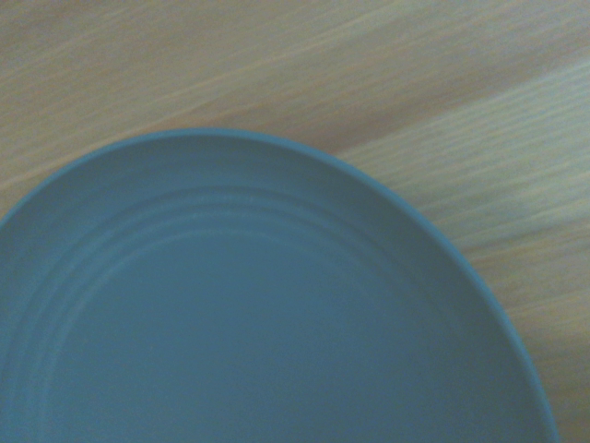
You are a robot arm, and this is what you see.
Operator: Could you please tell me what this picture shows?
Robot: The picture shows part of a round, blue-grey plate or shallow dish with concentric ridges, resting on a wood-grain surface.
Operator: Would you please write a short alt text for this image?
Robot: A blue-grey round dish, partly out of frame, on a wood-grain surface.
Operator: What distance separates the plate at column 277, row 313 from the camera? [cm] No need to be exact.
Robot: 18 cm
